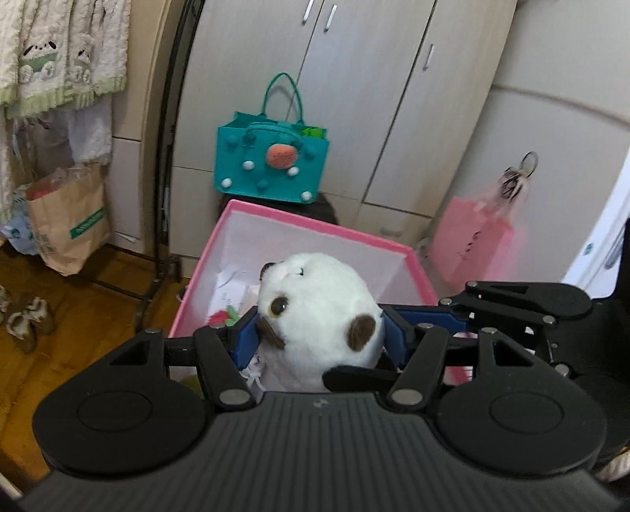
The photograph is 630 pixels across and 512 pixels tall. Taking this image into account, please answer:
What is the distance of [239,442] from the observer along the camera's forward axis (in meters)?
0.044

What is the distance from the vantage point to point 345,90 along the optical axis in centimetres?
84.7

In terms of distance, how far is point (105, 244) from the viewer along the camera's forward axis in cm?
111.0

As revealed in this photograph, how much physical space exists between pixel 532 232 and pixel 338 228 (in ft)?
2.336

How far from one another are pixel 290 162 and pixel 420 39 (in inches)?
24.68

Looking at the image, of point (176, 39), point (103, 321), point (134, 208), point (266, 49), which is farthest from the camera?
point (134, 208)

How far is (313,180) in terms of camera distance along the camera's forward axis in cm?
80.9

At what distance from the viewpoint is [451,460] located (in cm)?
3.8

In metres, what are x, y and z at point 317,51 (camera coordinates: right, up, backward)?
(-0.002, 0.585, -0.760)

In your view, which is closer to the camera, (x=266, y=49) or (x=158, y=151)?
(x=158, y=151)

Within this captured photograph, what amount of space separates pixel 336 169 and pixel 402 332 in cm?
93.9

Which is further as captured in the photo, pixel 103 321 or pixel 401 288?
pixel 103 321

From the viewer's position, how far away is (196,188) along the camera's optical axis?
0.950 meters

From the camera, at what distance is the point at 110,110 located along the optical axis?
0.795 metres

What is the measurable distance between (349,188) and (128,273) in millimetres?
996

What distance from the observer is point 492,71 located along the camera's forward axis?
0.842 m

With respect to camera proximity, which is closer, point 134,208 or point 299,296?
point 299,296

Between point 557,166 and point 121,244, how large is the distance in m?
1.706

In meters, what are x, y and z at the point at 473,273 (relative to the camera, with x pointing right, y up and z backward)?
(0.473, -0.092, -0.809)

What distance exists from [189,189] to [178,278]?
401mm

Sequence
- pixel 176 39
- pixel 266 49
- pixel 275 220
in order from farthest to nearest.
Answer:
pixel 266 49, pixel 176 39, pixel 275 220

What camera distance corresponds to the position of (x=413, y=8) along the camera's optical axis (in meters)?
0.694

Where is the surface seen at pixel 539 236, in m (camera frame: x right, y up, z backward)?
(0.624, 0.021, -0.658)
